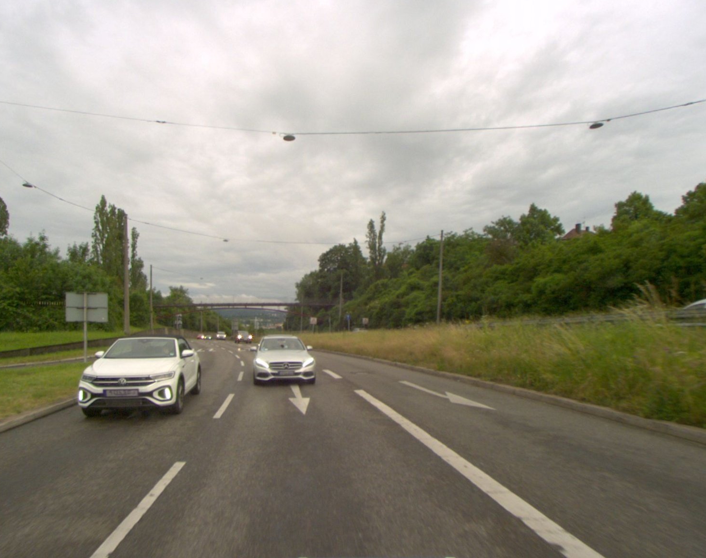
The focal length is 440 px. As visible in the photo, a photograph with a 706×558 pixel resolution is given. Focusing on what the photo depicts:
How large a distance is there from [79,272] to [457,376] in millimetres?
39481

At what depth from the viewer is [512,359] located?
39.7 ft

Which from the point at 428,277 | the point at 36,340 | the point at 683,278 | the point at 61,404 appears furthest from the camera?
the point at 428,277

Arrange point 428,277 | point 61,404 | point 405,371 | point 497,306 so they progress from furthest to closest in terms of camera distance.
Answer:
1. point 428,277
2. point 497,306
3. point 405,371
4. point 61,404

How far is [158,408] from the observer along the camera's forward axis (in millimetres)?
7022

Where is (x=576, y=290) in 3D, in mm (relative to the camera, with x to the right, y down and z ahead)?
(16887, 1135, 35985)

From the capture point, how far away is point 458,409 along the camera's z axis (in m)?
9.24

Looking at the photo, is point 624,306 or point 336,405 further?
point 624,306

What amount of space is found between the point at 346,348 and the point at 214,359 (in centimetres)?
813

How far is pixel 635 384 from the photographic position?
8.10 meters

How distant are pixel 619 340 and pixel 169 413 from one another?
32.5 ft

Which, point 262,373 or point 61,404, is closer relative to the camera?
point 61,404

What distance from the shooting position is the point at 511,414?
884 cm

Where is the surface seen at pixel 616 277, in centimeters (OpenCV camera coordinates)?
(1743, 21, 3190)

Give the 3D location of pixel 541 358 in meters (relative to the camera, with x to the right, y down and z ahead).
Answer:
(4.43, 1.96, 10.88)

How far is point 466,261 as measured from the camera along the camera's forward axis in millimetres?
65614

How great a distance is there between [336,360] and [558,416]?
52.6 ft

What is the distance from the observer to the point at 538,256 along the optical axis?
4853cm

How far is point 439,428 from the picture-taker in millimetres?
7580

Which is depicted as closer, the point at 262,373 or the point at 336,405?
the point at 336,405

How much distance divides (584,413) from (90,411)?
8816 mm

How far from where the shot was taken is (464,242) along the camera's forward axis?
80.2m

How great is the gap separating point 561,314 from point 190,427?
114 feet
